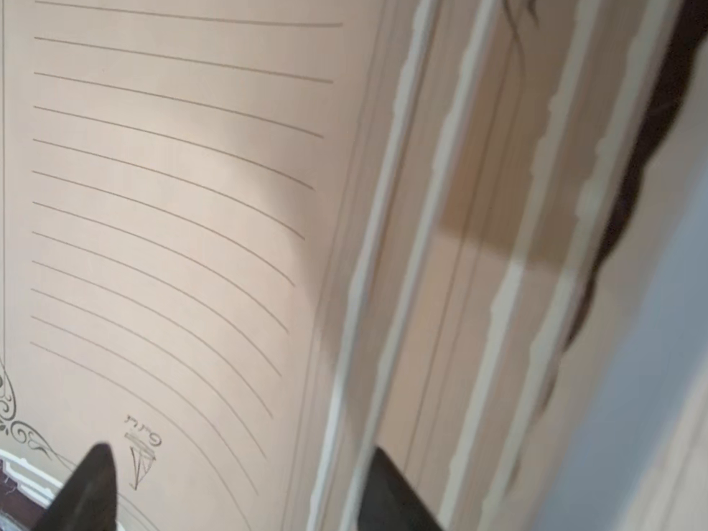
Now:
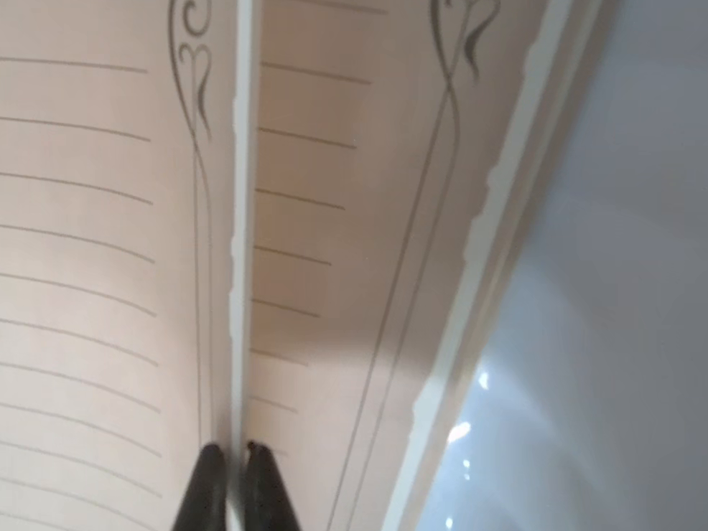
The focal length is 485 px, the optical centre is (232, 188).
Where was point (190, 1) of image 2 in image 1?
moved
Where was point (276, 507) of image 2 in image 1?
on the gripper
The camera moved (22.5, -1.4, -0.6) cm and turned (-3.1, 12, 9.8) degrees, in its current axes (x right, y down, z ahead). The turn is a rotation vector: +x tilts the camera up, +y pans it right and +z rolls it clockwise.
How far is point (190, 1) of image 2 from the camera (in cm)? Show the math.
Match in image 1: it moved, so can't triangulate
Estimated depth: about 9.1 cm
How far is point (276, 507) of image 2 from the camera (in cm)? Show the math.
Match in image 1: it moves with the camera, so can't triangulate
Estimated depth: about 7.5 cm
